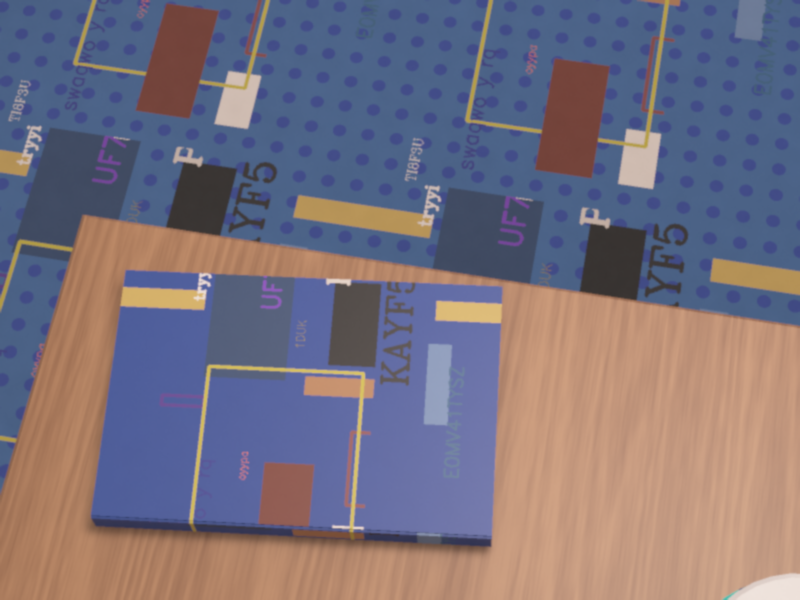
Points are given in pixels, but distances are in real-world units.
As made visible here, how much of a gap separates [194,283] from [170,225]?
770 mm

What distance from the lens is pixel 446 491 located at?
74.6cm

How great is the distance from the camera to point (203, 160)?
1.58 meters

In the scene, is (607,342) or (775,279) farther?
(775,279)

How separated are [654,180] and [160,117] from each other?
1.470 feet

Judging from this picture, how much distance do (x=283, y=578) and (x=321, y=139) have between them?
0.88 m

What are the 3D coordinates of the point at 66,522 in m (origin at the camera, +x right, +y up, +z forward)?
(-0.144, -0.096, 0.758)

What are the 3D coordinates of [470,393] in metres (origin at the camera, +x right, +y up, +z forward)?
(0.031, -0.041, 0.764)

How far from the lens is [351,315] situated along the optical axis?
0.78m

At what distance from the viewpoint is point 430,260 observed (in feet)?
5.01

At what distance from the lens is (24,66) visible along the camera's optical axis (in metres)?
1.62

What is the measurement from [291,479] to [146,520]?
0.209 feet

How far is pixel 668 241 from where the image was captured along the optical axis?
152.9 centimetres

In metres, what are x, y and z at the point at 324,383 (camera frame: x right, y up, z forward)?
(-0.033, -0.036, 0.768)

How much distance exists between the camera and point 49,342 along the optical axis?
79.4cm

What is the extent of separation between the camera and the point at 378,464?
29.61 inches

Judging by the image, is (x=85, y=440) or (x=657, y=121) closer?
(x=85, y=440)

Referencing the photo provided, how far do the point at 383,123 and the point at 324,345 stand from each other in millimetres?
831

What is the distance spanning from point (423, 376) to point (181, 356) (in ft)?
0.35

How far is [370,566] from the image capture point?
74.6 centimetres

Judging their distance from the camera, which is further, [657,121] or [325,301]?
[657,121]
